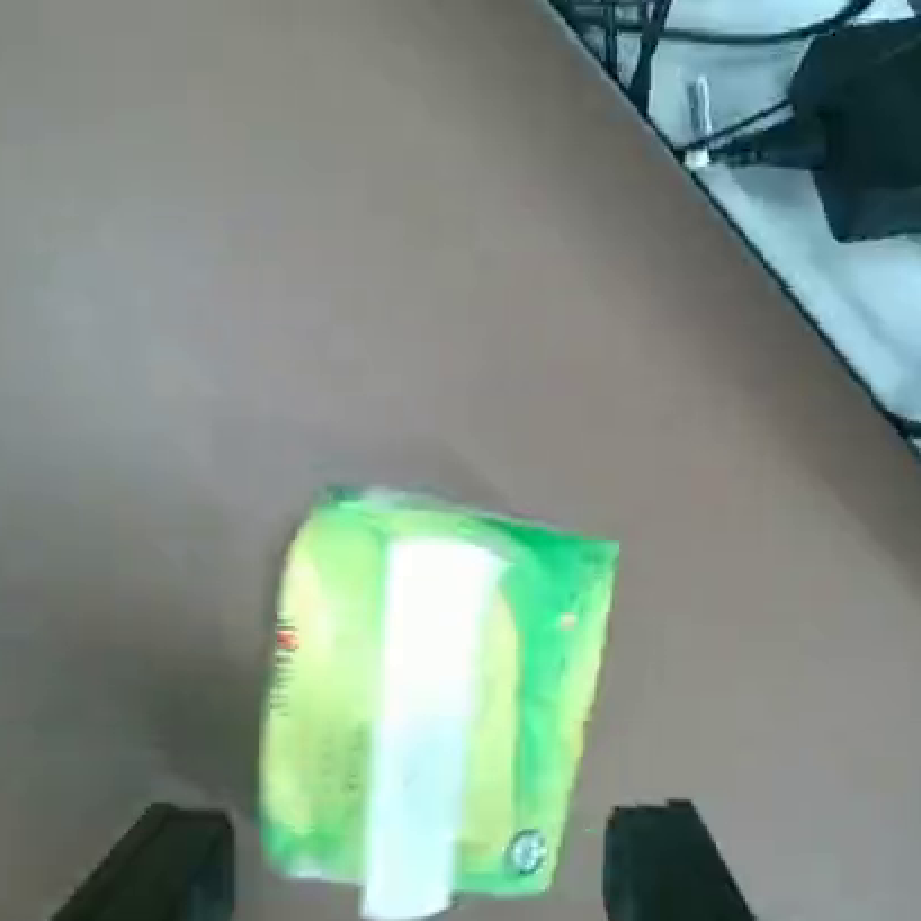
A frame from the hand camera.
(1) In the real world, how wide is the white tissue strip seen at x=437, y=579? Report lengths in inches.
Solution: 1.2 in
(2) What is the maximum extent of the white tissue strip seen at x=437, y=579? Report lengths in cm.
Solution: 12.2 cm
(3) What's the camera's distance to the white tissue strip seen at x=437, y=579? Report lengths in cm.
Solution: 28.0 cm
